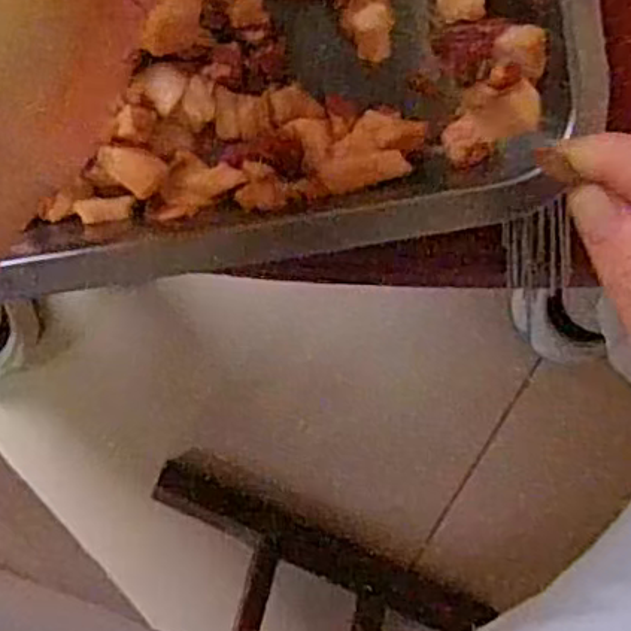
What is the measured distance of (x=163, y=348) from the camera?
0.75 meters

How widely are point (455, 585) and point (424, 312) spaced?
0.23 m

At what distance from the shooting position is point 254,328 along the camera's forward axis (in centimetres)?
76.7

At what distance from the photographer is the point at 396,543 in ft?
2.60

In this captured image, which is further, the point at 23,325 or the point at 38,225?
the point at 23,325

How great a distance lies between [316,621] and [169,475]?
17.5 cm

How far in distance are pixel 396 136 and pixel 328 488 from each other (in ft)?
1.75

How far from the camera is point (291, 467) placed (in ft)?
2.57

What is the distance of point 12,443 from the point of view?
717 mm

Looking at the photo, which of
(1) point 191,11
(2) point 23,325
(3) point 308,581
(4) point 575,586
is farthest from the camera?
(3) point 308,581

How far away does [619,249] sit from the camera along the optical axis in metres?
0.23

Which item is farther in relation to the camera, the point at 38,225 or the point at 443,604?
the point at 443,604

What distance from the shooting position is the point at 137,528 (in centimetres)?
75.5

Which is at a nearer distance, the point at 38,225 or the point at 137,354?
the point at 38,225

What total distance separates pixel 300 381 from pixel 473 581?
0.22 metres

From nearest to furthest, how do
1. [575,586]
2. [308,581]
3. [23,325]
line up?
[575,586] → [23,325] → [308,581]

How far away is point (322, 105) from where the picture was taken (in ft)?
1.00

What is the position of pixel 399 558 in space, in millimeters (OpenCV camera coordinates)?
(71, 209, 792)

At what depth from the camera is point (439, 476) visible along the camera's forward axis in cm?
79.7

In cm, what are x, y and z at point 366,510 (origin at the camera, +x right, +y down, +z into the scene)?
(4.3, 17.0, 79.2)

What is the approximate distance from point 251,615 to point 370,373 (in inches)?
8.86

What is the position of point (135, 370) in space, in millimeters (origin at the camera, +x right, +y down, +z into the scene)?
(-157, 48, 746)

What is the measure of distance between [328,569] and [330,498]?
5.8 cm
